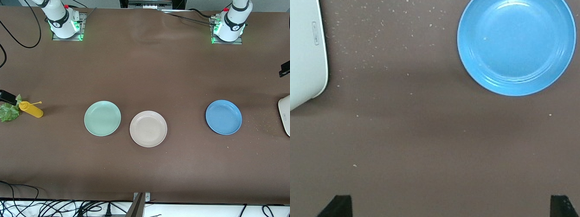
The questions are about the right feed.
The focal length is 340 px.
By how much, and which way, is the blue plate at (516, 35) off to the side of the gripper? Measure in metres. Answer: right by 0.082 metres
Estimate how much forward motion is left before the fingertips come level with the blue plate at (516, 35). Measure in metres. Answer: 0.423 metres
